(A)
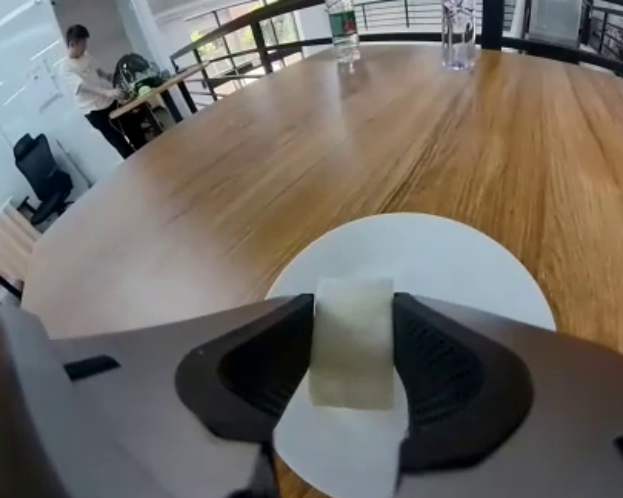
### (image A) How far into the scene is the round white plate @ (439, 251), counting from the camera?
The camera is 0.112 m from the round white plate @ (439, 251).

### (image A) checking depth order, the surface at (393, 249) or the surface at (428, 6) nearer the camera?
The surface at (393, 249), it seems.

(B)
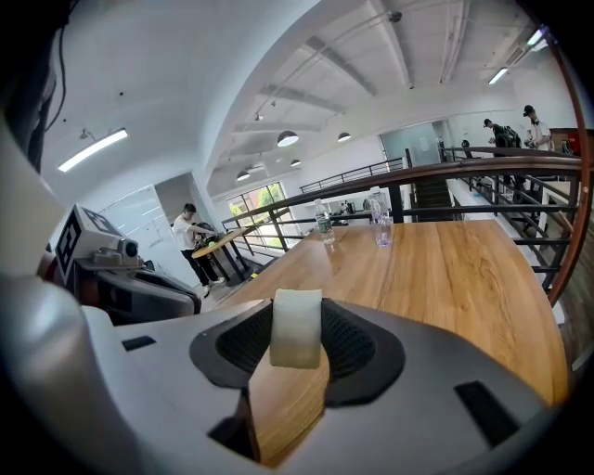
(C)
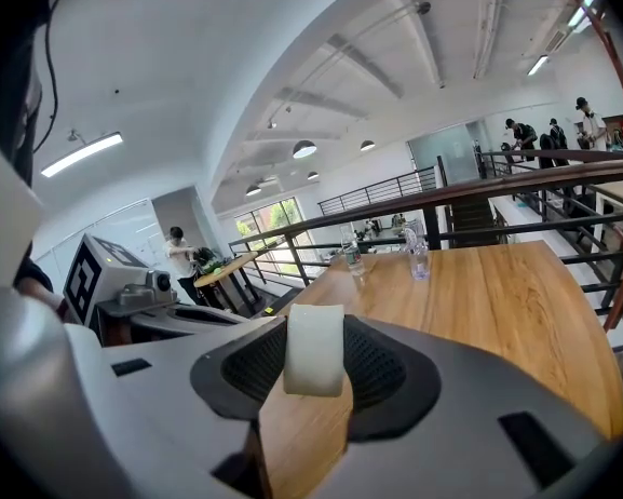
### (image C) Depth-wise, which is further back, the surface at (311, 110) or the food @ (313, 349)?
It would be the surface at (311, 110).

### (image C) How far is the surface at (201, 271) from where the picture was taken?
Close to 2.097 m.

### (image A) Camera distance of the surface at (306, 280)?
Roughly 0.133 m from the viewpoint.

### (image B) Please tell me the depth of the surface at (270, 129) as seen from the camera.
Its depth is about 3.656 m.

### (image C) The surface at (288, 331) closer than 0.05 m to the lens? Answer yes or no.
No

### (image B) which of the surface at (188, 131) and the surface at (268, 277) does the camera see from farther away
The surface at (188, 131) is deeper.

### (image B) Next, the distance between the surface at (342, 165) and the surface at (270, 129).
3.265 m

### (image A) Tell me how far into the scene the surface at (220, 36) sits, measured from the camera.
Close to 1.179 m.

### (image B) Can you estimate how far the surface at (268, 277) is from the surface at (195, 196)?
That's roughly 3.393 m.

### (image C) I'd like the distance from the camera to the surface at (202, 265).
Its depth is about 2.139 m.

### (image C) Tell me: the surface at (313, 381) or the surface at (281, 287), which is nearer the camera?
the surface at (313, 381)

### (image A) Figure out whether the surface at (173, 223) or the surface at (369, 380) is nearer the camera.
That's the surface at (369, 380).

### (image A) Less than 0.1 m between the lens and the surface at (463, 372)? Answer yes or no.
Yes

